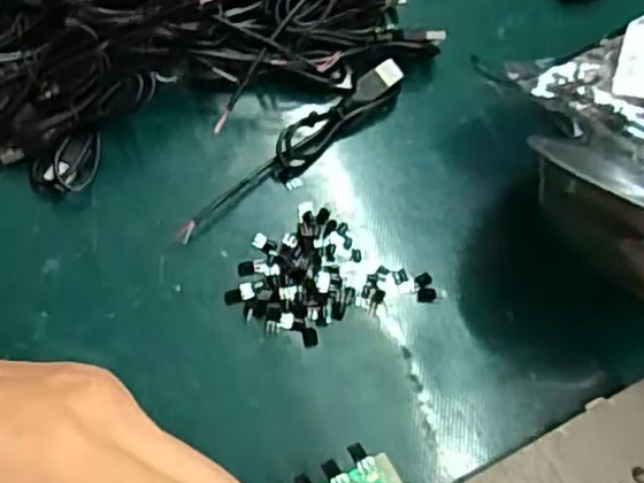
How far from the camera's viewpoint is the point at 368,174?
15.00 inches

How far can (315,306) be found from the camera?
1.124 feet

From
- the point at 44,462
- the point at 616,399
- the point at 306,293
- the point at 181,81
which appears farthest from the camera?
the point at 181,81

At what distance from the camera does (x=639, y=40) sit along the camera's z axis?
0.391m

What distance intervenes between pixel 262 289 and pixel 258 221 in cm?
3.6

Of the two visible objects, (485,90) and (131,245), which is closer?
(131,245)

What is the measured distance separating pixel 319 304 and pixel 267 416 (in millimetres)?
59

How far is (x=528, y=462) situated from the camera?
297 millimetres

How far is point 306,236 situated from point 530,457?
13.7 cm

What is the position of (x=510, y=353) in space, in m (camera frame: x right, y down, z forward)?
(0.085, 0.052, 0.352)

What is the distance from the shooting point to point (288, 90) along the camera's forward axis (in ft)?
1.311

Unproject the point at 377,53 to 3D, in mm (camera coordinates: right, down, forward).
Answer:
(28, -99, 400)

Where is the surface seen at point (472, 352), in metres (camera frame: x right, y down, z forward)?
(0.068, 0.051, 0.350)

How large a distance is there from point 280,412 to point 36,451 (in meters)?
0.172

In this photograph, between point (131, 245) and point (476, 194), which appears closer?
point (131, 245)

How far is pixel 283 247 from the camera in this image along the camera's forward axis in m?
0.352

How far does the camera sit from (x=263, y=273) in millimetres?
347

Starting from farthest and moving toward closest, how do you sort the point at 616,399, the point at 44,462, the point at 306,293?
the point at 306,293 → the point at 616,399 → the point at 44,462

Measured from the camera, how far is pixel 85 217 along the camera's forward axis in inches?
13.63

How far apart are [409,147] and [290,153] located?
65 mm

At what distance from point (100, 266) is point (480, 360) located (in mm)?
181

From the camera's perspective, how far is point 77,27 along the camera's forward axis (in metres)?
0.354

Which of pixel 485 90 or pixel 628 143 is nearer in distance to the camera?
pixel 628 143
